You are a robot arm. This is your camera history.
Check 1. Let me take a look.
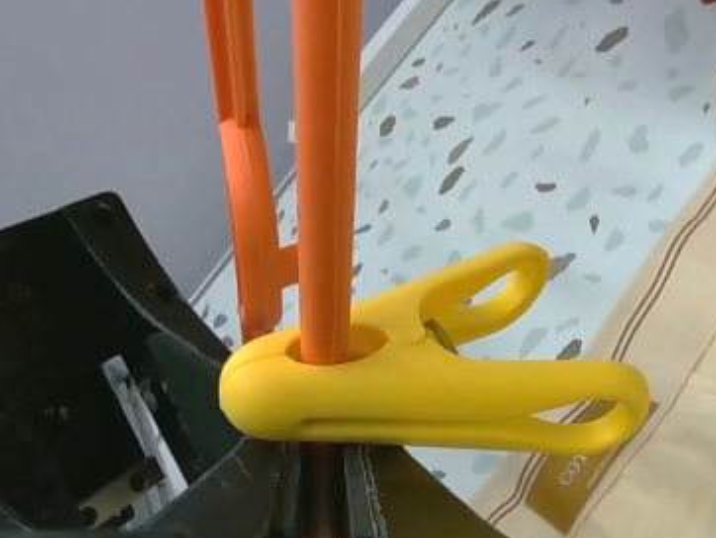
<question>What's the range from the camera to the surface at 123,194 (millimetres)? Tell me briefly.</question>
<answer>I'd estimate 649 mm.</answer>
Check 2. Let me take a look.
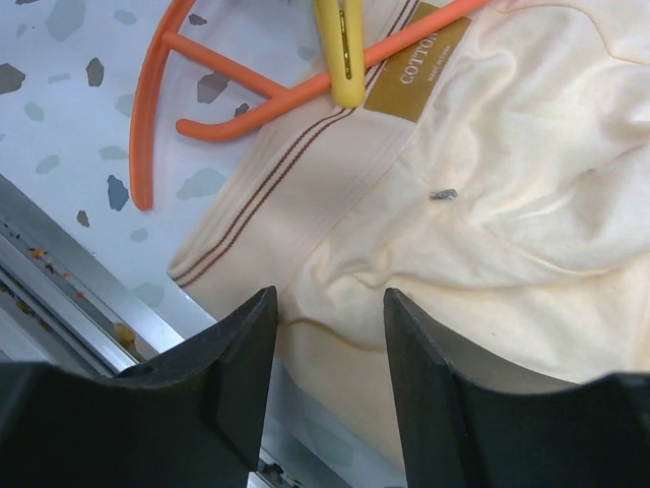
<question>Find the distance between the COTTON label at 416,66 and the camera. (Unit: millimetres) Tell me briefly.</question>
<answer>Roughly 158 mm.</answer>
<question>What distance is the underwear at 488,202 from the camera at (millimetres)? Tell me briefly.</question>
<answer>152 mm from the camera.</answer>
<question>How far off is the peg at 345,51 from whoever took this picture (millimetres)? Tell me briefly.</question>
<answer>151 mm from the camera.</answer>
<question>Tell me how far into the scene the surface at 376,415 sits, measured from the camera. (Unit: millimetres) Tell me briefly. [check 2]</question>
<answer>About 149 mm.</answer>
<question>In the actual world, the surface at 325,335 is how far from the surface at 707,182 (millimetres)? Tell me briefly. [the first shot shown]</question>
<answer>264 mm or so.</answer>
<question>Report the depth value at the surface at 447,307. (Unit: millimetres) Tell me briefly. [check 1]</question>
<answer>Roughly 125 mm from the viewpoint.</answer>
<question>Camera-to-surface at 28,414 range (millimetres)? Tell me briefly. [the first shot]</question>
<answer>I'd say 215 mm.</answer>
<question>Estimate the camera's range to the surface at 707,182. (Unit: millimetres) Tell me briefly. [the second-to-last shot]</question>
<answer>The camera is 318 mm from the surface at 707,182.</answer>
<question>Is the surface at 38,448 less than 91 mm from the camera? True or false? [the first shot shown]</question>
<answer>false</answer>
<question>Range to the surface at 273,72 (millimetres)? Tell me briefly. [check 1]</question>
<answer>666 mm, roughly.</answer>
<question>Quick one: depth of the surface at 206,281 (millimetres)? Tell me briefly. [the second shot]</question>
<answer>Maybe 160 mm.</answer>
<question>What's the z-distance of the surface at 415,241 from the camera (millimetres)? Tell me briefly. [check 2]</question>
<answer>About 152 mm from the camera.</answer>
